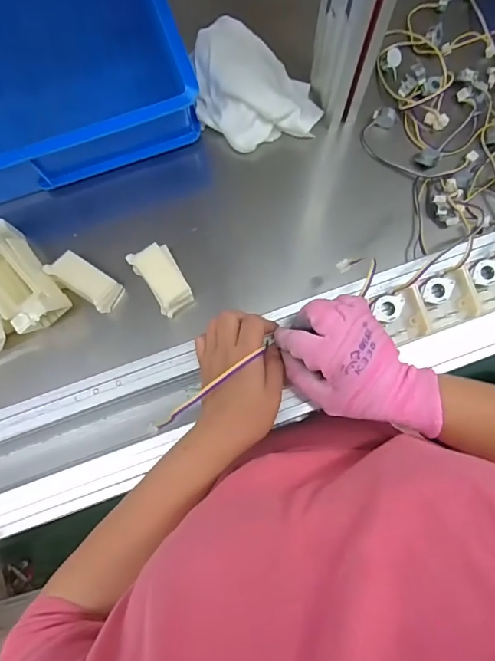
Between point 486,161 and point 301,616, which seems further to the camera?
point 486,161

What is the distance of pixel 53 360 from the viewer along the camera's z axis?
0.604m

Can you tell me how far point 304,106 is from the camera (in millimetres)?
590

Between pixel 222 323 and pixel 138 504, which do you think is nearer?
pixel 138 504

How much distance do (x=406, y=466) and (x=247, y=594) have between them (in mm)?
121

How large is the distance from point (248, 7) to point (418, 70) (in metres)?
0.585

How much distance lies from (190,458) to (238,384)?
0.234 feet

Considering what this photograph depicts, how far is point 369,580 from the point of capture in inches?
8.59

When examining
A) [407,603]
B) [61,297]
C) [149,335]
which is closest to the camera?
[407,603]

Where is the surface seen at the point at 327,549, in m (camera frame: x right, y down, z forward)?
(0.043, 0.117, 0.238)

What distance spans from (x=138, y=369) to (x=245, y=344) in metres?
0.115

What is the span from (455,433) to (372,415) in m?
0.068

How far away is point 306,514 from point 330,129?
1.734 ft

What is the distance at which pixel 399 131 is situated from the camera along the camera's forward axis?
0.609 m

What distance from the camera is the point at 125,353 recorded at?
1.936 feet

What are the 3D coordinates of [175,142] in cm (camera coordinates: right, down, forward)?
(-9.7, -25.4, 59.9)

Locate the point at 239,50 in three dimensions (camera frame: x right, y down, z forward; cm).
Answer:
(-1.0, -35.9, 56.9)

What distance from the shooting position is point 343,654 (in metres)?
0.193

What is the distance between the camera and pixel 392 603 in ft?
0.676

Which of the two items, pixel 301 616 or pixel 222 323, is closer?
pixel 301 616

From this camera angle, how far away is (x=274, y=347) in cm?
39.7

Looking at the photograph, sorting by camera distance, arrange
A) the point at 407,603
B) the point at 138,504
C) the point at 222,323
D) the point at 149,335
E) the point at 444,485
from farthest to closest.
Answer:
the point at 149,335, the point at 222,323, the point at 138,504, the point at 444,485, the point at 407,603

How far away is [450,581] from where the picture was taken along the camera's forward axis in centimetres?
20.5
